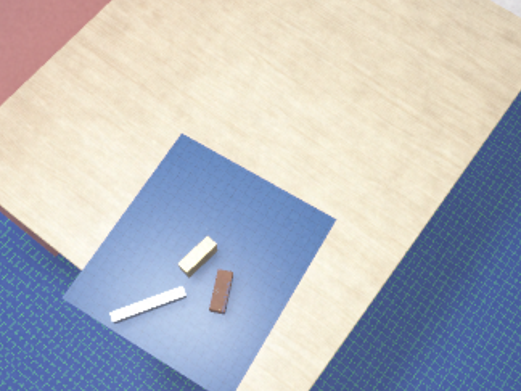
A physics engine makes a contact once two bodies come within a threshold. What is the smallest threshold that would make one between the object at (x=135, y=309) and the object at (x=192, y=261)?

2.4 cm

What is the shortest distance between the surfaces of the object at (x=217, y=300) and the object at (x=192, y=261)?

3.4 cm

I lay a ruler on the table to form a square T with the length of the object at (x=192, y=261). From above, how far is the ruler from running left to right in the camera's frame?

39 deg

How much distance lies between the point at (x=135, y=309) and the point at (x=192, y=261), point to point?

14.5 cm

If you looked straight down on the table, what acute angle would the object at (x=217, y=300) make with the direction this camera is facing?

6 deg

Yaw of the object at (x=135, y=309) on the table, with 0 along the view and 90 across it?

64 deg

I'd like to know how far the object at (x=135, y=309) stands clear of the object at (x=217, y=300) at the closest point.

5.2 cm

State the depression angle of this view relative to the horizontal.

67 deg

